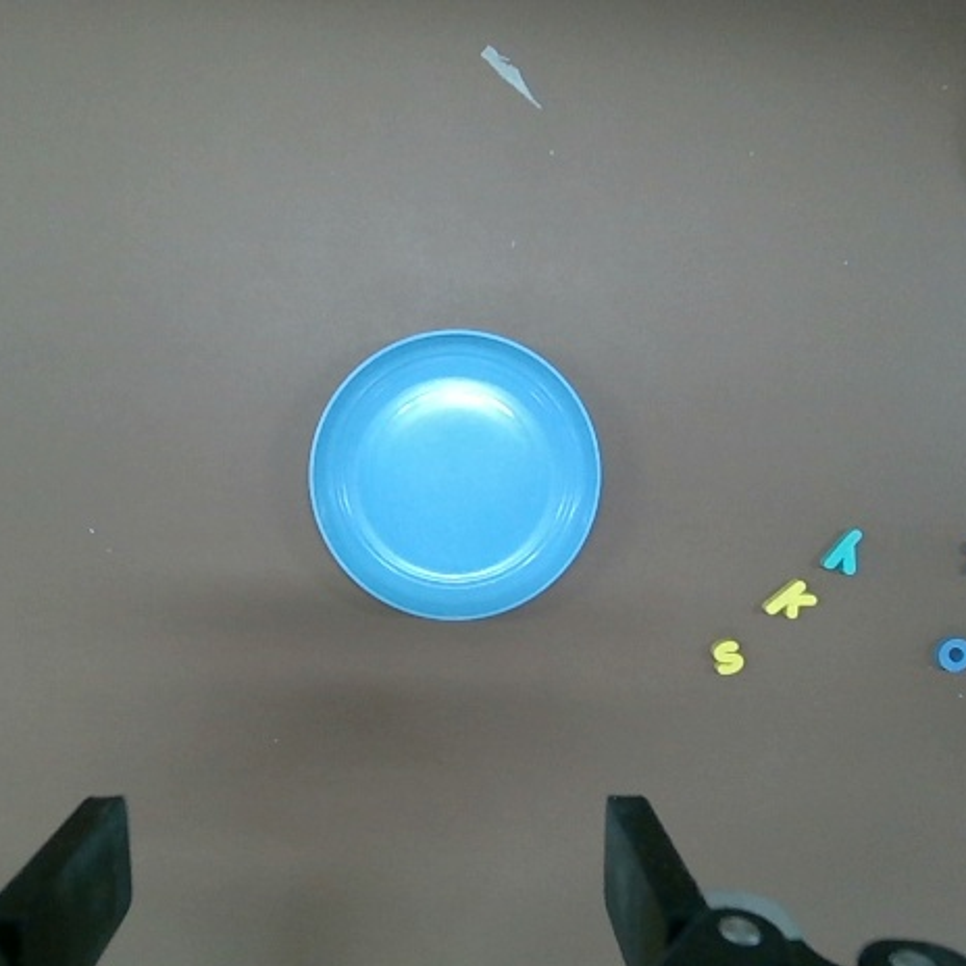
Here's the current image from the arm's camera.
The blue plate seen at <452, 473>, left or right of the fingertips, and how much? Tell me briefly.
It comes to 3.2 centimetres right.
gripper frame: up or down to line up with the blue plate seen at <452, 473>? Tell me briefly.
Go up.
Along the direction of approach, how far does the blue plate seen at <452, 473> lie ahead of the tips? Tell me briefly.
The blue plate seen at <452, 473> is 40.6 centimetres ahead.
